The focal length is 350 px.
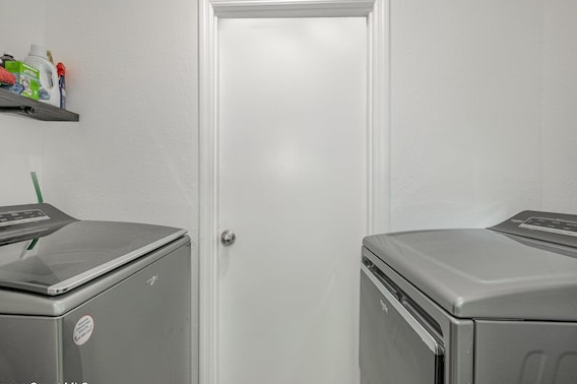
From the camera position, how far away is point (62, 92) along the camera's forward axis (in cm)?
148

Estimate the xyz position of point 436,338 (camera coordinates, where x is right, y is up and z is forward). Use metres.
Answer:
(0.31, -0.31, 0.74)

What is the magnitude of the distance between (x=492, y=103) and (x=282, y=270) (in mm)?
1174

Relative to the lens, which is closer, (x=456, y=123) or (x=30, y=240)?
(x=30, y=240)

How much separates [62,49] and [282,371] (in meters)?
1.81

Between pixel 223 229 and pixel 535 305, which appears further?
pixel 223 229

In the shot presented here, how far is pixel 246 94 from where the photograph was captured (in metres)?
1.60

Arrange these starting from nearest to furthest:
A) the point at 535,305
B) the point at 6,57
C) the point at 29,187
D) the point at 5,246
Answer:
1. the point at 535,305
2. the point at 5,246
3. the point at 6,57
4. the point at 29,187

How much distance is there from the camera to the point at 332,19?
5.24 feet

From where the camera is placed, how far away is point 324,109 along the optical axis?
1602 millimetres

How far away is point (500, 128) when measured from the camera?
1.51 metres

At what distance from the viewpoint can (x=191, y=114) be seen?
1545mm

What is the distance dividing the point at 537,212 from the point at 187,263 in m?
1.41

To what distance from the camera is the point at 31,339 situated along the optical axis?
25.5 inches

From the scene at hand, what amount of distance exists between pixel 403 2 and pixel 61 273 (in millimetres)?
1597

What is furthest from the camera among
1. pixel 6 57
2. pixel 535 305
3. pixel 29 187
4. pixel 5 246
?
pixel 29 187

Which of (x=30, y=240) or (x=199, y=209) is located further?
(x=199, y=209)

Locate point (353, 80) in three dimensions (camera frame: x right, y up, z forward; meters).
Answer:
(0.29, 0.51, 1.60)

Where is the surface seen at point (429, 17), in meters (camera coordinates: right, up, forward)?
(0.60, 0.75, 1.50)

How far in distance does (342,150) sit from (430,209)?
46 cm

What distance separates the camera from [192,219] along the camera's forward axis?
5.11ft

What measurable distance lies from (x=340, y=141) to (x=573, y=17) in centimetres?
103

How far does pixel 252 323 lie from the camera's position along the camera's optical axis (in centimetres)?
164
